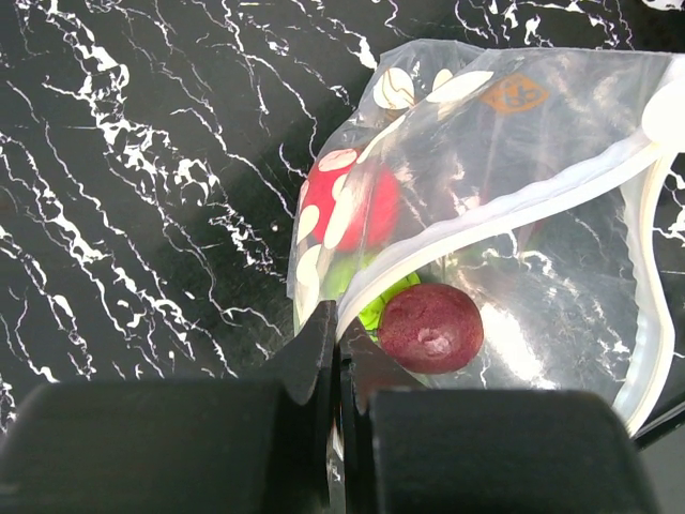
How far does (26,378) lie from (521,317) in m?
0.476

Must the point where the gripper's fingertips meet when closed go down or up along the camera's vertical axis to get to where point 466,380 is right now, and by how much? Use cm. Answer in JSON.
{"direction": "down", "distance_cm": 8.3}

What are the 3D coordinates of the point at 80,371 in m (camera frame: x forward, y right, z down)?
(0.404, -0.258, 0.108)

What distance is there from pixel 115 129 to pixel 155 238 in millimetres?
112

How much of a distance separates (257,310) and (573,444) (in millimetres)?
361

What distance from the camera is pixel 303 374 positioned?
0.084 meters

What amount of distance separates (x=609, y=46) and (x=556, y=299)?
0.682ft

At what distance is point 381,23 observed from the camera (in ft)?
1.169

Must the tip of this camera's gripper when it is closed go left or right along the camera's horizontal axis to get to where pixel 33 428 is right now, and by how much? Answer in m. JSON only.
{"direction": "left", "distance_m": 0.022}

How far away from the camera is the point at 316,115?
36.6cm

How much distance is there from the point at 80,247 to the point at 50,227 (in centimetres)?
3.8

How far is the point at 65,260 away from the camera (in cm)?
40.4

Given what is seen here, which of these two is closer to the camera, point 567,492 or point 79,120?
point 567,492

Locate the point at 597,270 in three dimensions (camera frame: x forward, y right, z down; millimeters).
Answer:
(338, 207, 8)

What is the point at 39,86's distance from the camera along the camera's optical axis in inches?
15.87

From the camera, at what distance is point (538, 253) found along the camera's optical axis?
0.347 metres

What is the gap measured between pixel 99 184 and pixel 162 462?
43.7 centimetres

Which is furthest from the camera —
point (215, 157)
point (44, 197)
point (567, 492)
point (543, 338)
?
point (44, 197)

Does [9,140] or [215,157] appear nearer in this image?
[215,157]

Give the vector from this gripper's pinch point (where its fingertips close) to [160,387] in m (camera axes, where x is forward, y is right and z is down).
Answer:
(-0.115, -0.013, -0.009)

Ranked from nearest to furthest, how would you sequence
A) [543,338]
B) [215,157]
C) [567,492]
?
[567,492] < [543,338] < [215,157]

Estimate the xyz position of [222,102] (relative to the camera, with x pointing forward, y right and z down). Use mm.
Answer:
(378, -111, -144)

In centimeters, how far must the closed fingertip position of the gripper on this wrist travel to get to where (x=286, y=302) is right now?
23.1

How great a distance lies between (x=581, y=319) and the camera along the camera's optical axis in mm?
341

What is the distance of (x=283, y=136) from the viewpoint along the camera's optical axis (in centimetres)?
37.1

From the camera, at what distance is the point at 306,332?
11.3cm

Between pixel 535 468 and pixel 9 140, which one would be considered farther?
pixel 9 140
